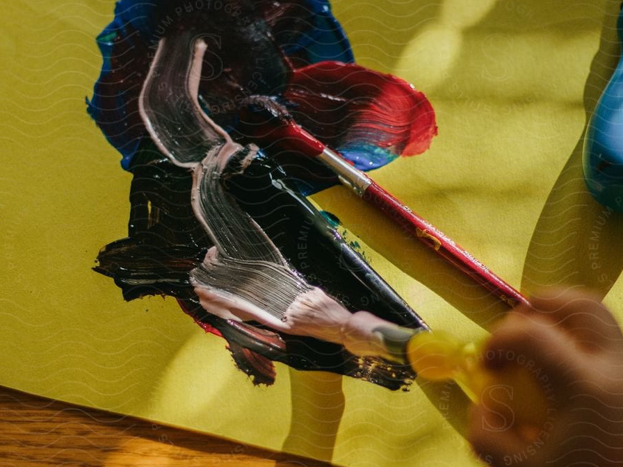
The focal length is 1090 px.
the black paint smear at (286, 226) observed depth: 0.39m
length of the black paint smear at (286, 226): 0.12m
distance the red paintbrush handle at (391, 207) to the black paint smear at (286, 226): 0.04m
